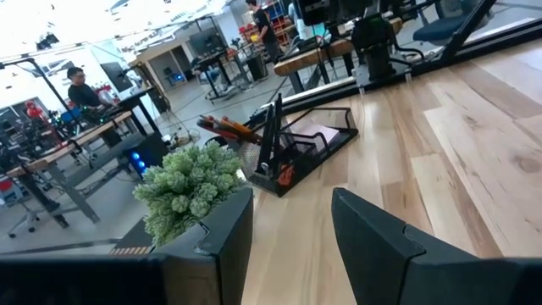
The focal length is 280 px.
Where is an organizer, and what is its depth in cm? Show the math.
Position in the image: (306, 149)
Edges: (244, 174), (354, 124)
Size in pixels = sqrt((354 - 244)**2 + (174 - 124)**2) = 121 px
Actual size ~ 22.4 cm
Depth = focal length * actual size / size in pixels = 280 * 22.4 / 121 = 51.8 cm
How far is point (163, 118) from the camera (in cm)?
477.5
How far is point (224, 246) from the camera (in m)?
0.062
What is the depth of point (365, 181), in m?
0.388
